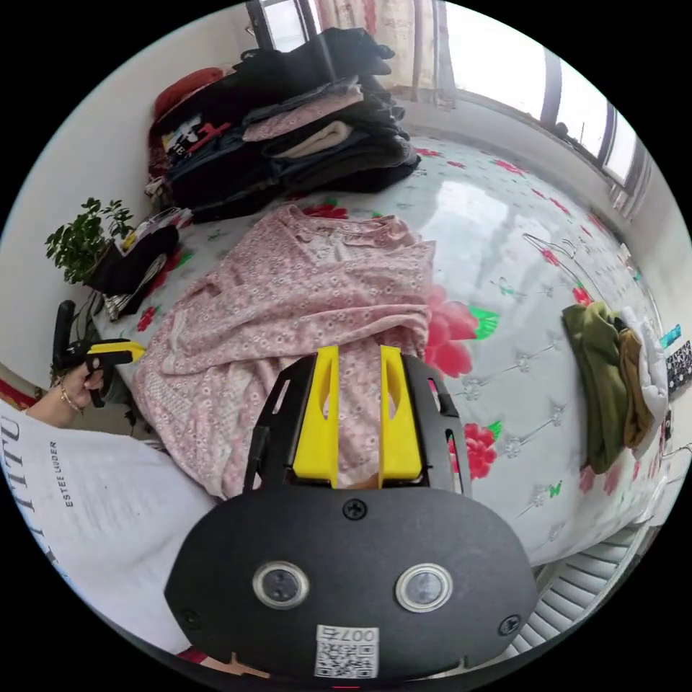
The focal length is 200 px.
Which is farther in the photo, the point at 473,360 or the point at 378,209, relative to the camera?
the point at 378,209

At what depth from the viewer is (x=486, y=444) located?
0.720 feet

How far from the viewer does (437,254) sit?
0.34 m

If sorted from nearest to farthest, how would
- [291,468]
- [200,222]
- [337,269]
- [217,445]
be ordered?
1. [291,468]
2. [217,445]
3. [337,269]
4. [200,222]

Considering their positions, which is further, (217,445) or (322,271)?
(322,271)

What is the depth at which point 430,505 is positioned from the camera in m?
0.04

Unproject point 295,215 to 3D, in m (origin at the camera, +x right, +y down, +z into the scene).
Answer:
(-0.124, -0.323, 0.411)

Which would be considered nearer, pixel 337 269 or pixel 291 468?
pixel 291 468

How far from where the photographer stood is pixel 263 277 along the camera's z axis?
34.4cm

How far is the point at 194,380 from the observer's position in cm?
28.1

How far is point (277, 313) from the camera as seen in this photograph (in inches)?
11.40

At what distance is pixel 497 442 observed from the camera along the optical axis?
0.22 m

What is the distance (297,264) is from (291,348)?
0.17 metres

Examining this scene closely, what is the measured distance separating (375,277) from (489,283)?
0.729 ft

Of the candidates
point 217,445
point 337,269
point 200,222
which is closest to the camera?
point 217,445

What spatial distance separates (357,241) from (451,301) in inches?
8.22

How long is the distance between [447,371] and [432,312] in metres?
0.10

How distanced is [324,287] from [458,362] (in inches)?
8.89

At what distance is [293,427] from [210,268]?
49.3 cm

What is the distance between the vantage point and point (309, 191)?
1.567 ft

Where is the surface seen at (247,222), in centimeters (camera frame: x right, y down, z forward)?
(-27.3, -35.3, 45.1)

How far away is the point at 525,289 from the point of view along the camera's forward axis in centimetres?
30.2

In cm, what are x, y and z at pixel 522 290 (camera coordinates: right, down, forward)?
(34.5, -12.2, 30.2)
